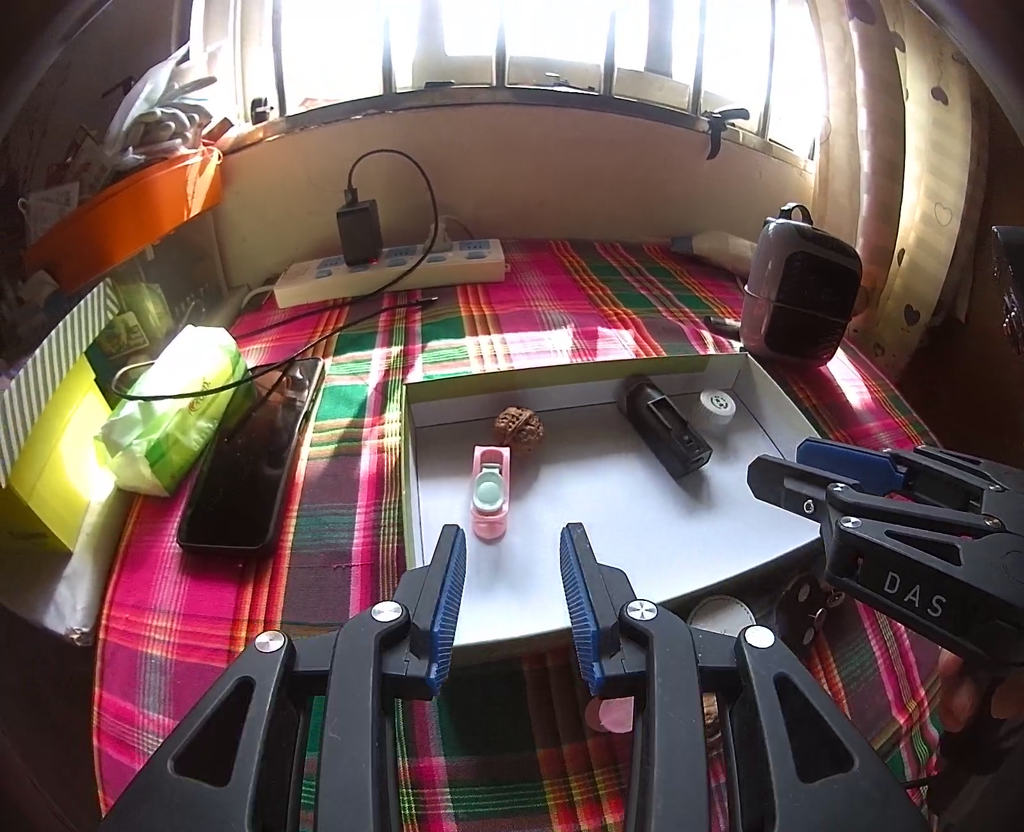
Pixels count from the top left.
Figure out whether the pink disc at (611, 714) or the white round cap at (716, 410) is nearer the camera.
pink disc
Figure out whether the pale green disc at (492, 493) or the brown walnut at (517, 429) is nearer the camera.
pale green disc
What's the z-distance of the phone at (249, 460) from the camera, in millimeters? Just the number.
204
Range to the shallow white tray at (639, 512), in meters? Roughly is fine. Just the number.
0.20
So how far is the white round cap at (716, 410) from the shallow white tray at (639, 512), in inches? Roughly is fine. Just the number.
4
